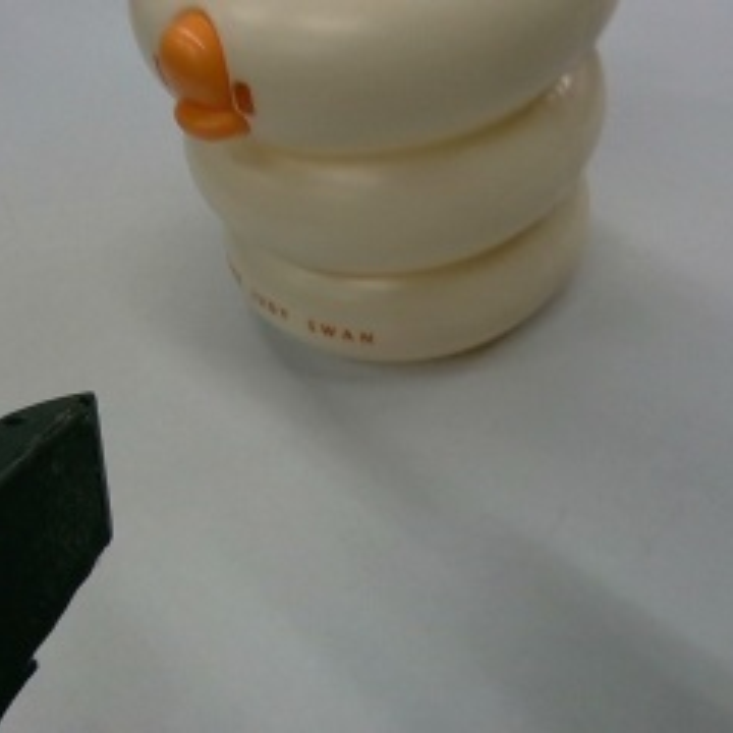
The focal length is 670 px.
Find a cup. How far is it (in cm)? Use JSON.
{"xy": [395, 184], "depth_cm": 13.1}
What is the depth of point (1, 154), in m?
0.276
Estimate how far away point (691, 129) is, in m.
0.224
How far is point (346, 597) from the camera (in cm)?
14.4
